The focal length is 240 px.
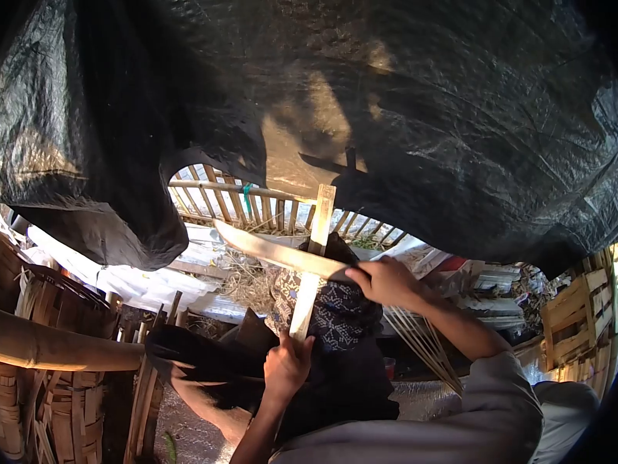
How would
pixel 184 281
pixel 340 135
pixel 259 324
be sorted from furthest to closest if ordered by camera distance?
pixel 184 281 → pixel 259 324 → pixel 340 135

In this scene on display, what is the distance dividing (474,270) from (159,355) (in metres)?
1.60

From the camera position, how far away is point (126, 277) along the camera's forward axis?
1083 millimetres

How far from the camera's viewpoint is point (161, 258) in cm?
84.4

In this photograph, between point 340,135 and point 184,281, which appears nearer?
point 340,135

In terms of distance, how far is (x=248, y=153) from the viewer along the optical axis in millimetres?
762

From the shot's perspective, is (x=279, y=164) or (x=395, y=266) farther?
(x=279, y=164)

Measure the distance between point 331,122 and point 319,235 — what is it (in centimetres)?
34.0

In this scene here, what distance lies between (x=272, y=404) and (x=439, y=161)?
694 millimetres

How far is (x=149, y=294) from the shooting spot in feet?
3.41

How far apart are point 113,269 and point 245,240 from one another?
50.70 inches

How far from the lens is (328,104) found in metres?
0.53

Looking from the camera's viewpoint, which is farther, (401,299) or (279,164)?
(279,164)

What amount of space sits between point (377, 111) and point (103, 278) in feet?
5.32

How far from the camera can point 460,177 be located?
0.59 meters

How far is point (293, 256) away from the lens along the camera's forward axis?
0.39m

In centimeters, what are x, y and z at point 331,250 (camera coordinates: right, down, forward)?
(3.9, 3.2, 41.4)

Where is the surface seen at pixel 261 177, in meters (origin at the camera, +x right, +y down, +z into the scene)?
(-0.181, -0.206, 0.876)

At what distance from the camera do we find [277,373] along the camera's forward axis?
1.103ft

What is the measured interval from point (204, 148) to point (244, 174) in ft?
0.65

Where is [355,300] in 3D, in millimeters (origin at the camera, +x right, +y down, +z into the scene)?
(83, 119, 400)

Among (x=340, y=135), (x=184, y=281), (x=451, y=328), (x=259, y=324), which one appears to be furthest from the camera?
(x=184, y=281)

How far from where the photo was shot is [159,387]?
1.511ft
